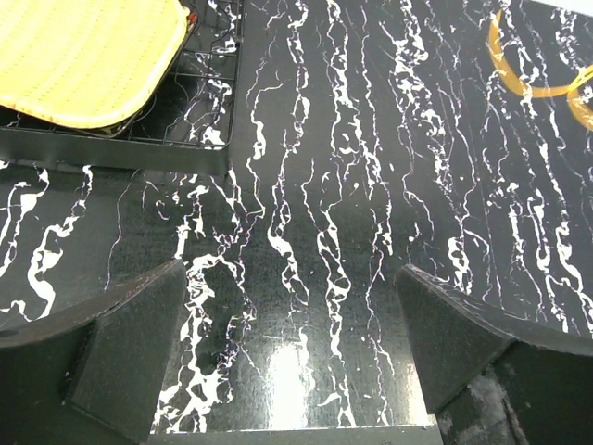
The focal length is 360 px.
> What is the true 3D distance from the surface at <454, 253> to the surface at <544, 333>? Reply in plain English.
The surface at <454, 253> and the surface at <544, 333> are 0.377m apart.
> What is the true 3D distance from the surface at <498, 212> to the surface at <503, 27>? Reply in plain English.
The surface at <498, 212> and the surface at <503, 27> are 0.371m apart.
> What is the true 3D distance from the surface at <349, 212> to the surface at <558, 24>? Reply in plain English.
The surface at <349, 212> and the surface at <558, 24> are 0.608m apart.
